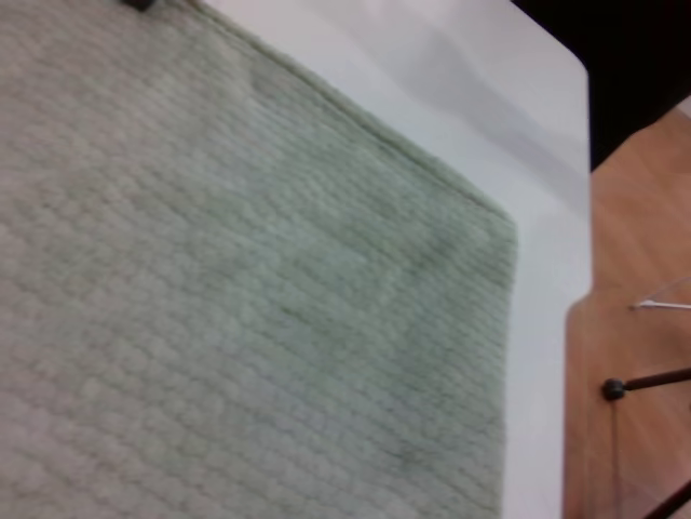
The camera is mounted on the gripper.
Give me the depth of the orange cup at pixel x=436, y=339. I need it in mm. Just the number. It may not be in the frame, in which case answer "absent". absent
